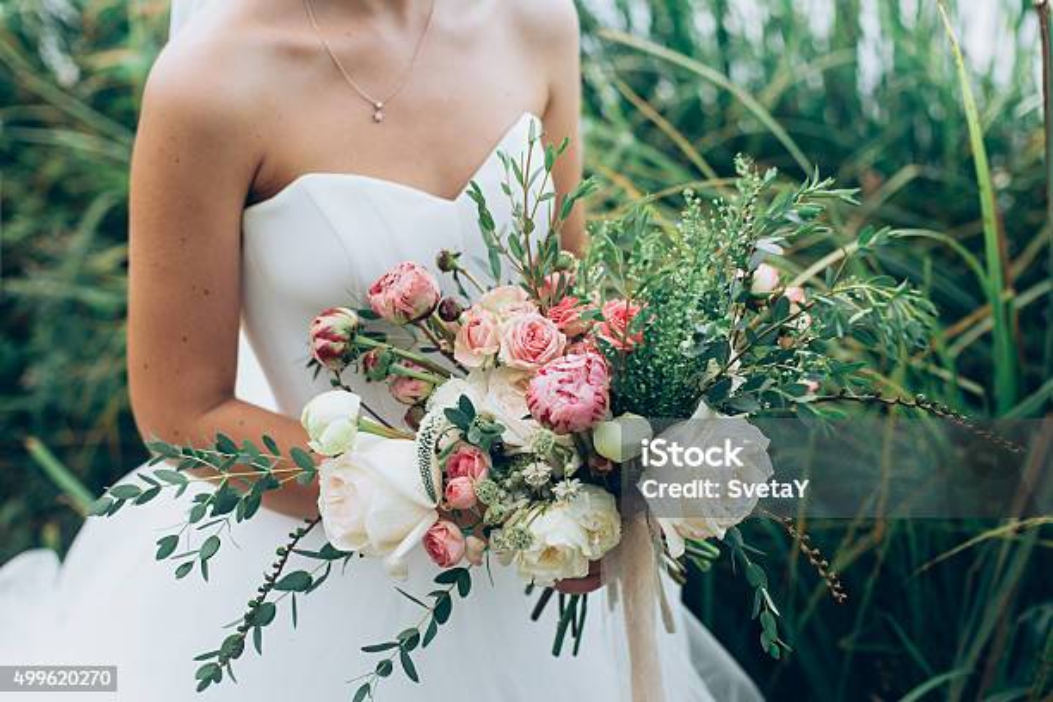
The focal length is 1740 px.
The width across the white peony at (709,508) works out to 10.4 cm.
